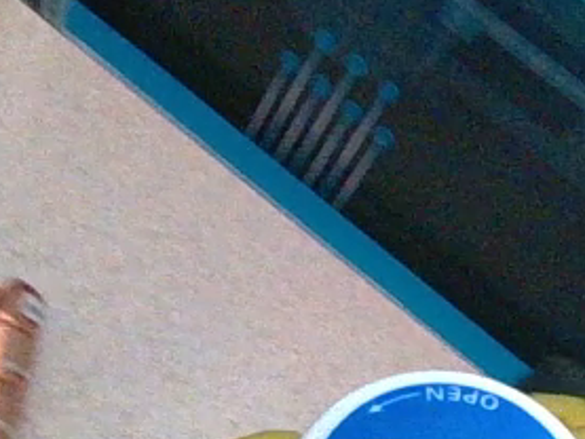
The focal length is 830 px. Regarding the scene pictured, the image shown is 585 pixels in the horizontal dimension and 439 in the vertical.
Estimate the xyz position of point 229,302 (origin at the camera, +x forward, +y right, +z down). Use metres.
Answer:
(0.648, -0.046, 0.063)

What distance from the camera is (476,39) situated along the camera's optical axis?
0.644 metres

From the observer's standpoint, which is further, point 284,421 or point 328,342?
point 328,342

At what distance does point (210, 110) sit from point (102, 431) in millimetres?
372

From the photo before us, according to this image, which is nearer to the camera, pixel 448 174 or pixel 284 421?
pixel 284 421

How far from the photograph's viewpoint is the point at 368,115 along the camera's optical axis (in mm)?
728

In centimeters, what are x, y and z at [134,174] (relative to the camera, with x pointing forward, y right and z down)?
(70.0, -12.7, -3.8)

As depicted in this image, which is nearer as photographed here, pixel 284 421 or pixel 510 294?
pixel 284 421

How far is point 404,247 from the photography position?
769 mm

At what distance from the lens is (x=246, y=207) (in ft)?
2.393

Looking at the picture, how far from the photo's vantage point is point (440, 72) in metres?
0.674

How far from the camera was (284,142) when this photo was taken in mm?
791

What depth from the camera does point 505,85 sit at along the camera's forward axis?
647 mm

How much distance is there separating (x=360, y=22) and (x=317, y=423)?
0.643 m

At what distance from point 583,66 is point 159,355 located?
37.8 centimetres

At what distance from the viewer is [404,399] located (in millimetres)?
82

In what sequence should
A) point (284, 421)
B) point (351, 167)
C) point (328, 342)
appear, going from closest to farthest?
point (284, 421) < point (328, 342) < point (351, 167)

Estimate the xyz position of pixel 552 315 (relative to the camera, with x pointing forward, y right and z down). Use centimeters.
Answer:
(71.5, 23.1, 8.6)

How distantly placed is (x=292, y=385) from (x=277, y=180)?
9.37 inches

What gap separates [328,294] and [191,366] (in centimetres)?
14.8

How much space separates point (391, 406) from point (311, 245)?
648mm

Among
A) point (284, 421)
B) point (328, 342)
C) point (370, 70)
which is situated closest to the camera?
point (284, 421)

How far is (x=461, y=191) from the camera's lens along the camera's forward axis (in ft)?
2.328
